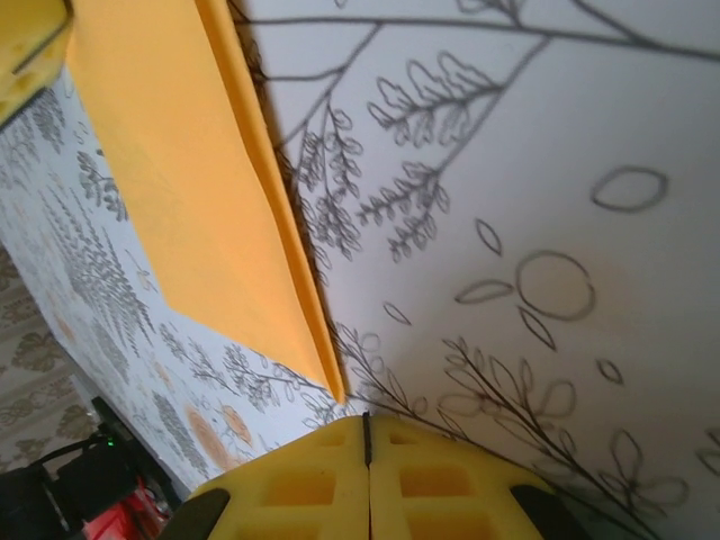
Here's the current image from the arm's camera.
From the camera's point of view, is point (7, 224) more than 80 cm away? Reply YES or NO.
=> NO
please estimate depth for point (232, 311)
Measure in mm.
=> 119 mm
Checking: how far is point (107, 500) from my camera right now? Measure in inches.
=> 16.8 in
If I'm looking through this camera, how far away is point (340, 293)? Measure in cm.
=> 8.1 cm
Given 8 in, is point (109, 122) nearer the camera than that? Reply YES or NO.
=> YES
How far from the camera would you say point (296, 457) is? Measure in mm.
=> 72 mm
